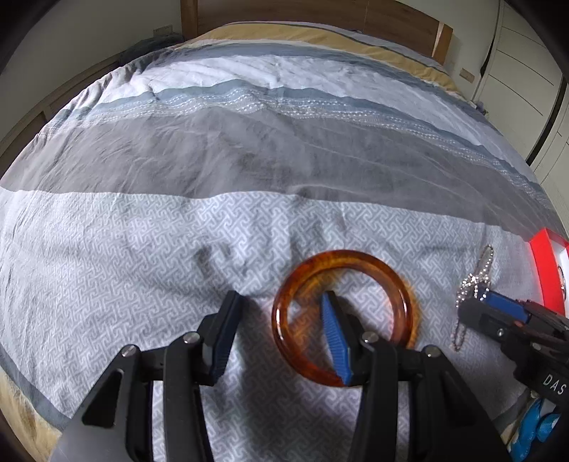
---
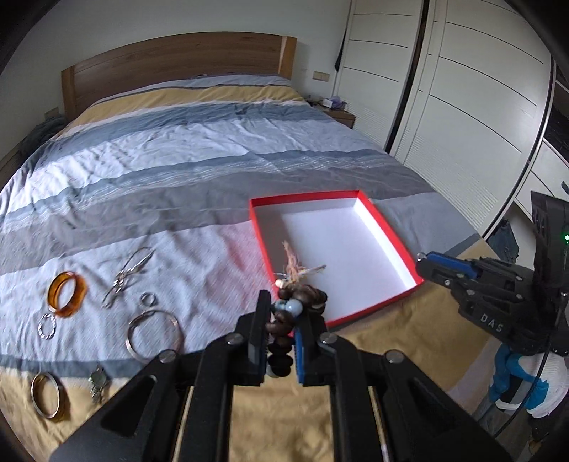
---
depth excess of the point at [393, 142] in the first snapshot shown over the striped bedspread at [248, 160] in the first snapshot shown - 4.0 cm
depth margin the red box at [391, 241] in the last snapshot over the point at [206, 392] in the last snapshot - 27.1 cm
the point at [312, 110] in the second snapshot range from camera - 100.0 cm
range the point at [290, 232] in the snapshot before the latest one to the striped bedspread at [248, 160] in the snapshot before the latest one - 7.9 cm
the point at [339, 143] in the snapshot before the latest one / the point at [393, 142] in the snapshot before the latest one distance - 7.7 cm
